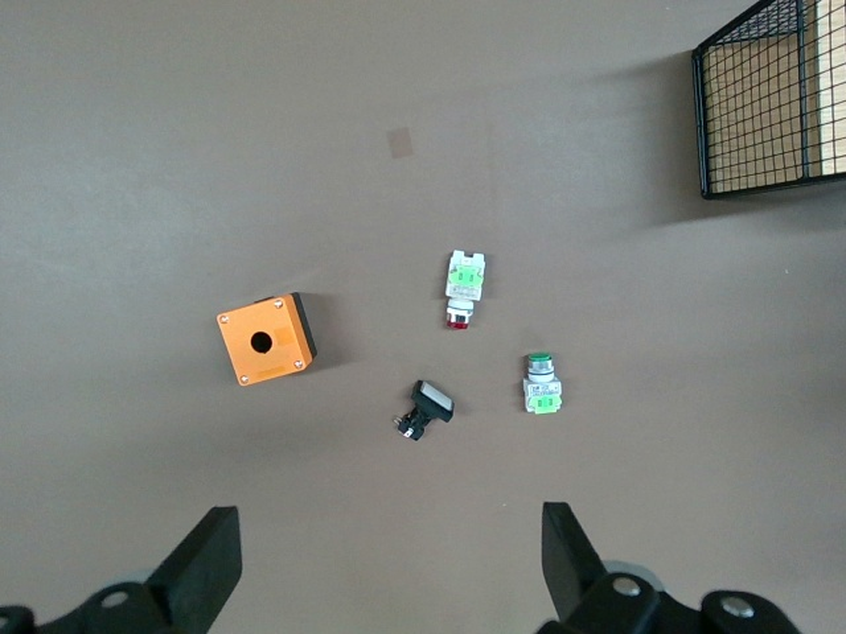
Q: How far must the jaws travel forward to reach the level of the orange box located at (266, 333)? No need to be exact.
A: around 0.36 m
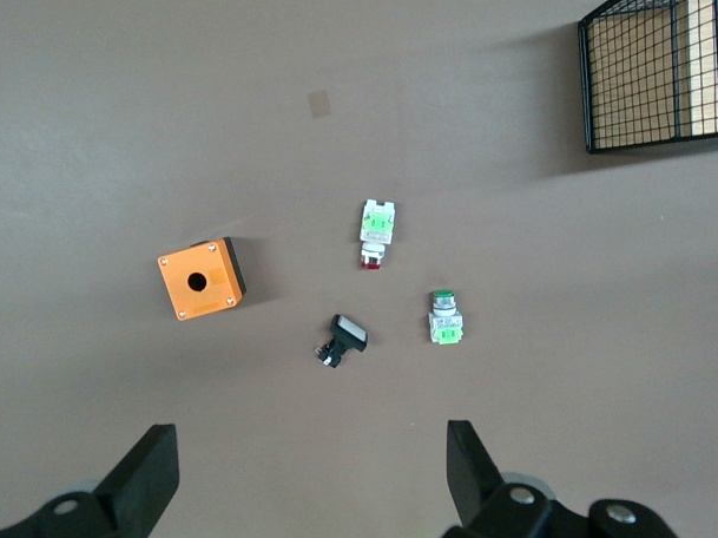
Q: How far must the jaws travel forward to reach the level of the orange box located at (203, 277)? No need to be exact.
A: around 0.36 m
